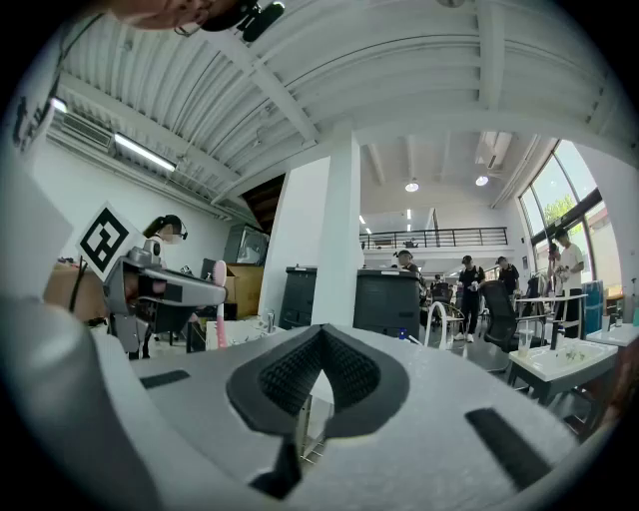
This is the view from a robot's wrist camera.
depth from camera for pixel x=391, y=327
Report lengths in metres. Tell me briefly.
From the viewpoint of this photo, pixel x=391, y=327 is 0.988 metres away.
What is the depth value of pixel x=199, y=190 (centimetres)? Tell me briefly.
Measured from the camera, pixel x=199, y=190 is 291.4 centimetres away.
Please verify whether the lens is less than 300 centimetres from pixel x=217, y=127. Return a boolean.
True
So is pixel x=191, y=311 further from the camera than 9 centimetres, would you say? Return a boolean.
True
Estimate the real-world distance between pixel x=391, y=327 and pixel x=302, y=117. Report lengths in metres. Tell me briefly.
The distance from pixel x=391, y=327 to pixel x=302, y=117 is 2.126 metres.
